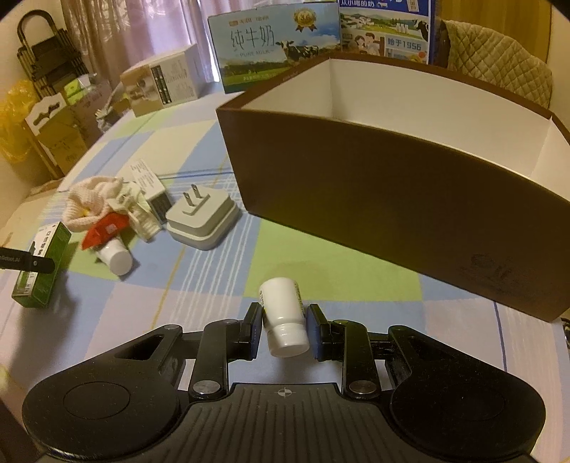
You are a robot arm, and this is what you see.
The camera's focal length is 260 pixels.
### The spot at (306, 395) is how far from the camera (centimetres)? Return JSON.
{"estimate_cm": 5.6}

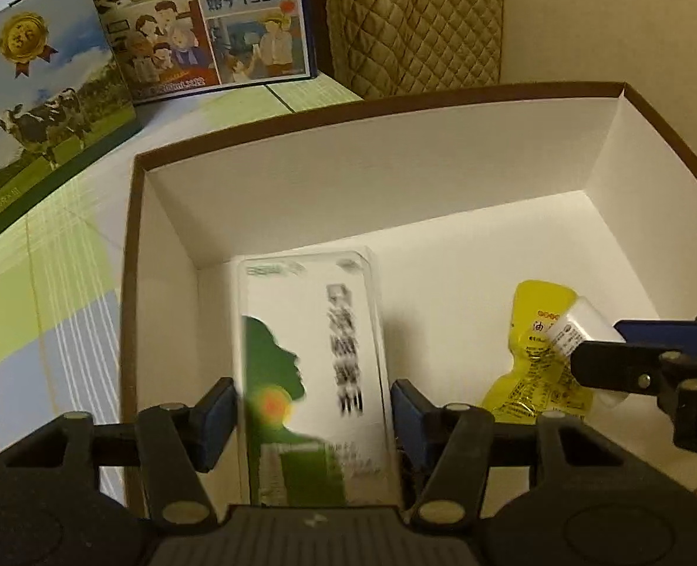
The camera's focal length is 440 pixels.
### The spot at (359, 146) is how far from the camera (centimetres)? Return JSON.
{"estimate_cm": 25.5}

